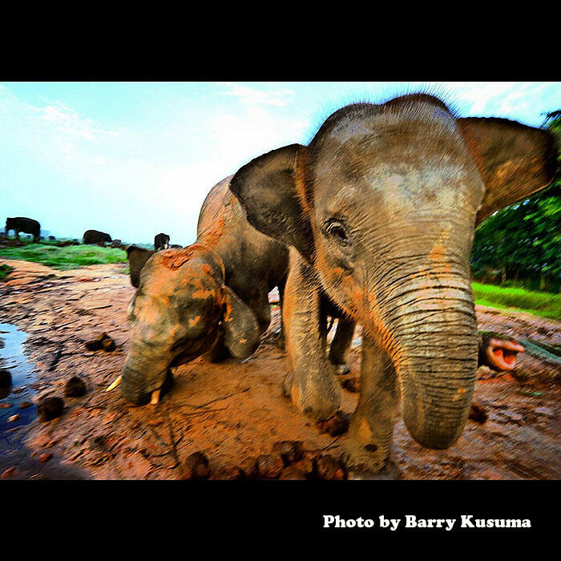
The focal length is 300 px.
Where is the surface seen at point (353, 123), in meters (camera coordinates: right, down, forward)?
(0.46, -0.99, 1.89)

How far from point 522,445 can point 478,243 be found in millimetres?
7470

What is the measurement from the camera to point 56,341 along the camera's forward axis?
469cm

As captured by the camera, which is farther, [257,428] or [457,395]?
[257,428]

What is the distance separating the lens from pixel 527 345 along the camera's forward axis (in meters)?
5.15

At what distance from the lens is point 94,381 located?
347cm

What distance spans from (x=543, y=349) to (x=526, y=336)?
83cm

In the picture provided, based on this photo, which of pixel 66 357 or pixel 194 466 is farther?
pixel 66 357

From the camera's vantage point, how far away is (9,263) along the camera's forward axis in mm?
10922

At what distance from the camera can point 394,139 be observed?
1.68 meters

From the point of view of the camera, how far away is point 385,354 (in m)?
2.29

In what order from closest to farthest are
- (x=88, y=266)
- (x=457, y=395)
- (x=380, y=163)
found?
(x=457, y=395)
(x=380, y=163)
(x=88, y=266)

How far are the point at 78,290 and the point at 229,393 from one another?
764 cm

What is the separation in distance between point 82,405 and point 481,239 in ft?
32.3

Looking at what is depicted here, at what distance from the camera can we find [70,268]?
1336 cm

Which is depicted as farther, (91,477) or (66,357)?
(66,357)

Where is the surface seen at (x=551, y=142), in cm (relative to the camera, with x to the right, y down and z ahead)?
(174, -88, 192)

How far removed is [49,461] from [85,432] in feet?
1.16

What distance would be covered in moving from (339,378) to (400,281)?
290 centimetres

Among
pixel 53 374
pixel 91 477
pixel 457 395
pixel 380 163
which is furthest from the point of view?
pixel 53 374

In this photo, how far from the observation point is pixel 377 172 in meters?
1.63

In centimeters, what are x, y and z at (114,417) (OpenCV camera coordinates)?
(-155, 128, 281)

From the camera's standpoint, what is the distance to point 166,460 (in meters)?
2.36
